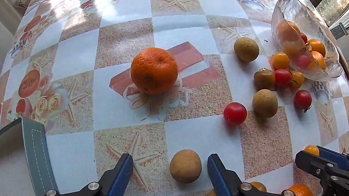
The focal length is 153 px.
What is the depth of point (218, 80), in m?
0.138
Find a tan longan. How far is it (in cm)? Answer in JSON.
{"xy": [185, 165], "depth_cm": 10.2}
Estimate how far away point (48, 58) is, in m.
0.145
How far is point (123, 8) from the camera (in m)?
0.159
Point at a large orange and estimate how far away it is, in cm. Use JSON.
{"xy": [154, 70], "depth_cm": 10.6}
